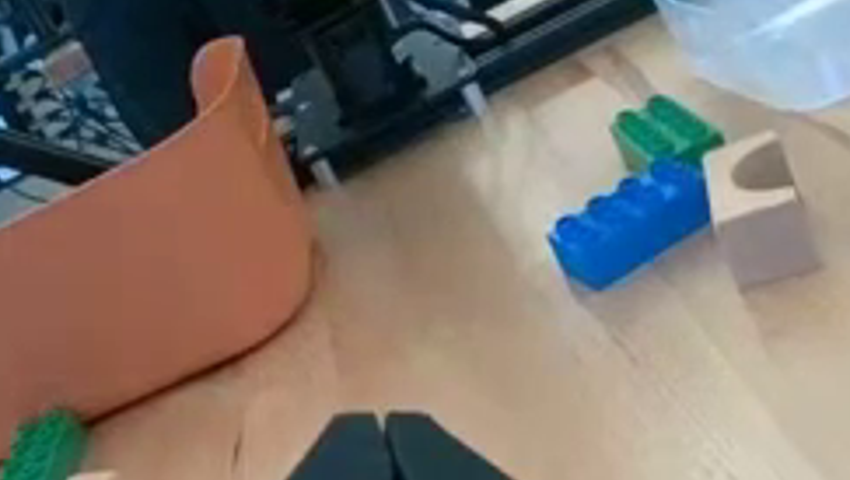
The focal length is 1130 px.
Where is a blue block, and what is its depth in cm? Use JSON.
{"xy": [634, 222], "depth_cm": 45.3}
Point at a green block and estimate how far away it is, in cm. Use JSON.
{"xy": [54, 436], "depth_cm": 54.8}
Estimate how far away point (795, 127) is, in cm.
49.1
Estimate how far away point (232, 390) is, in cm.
54.0
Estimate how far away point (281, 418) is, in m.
0.495
